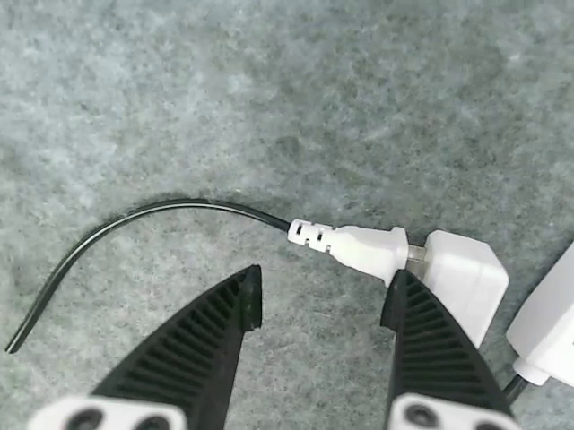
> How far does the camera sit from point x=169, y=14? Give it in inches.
Around 4.9 in.
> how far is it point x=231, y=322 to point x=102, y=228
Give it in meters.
Best guess: 0.070 m.
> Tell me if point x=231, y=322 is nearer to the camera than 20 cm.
yes
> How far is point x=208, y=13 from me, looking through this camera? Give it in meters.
About 0.123 m.
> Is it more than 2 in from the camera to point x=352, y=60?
yes
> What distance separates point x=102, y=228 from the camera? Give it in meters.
I'd estimate 0.145 m.
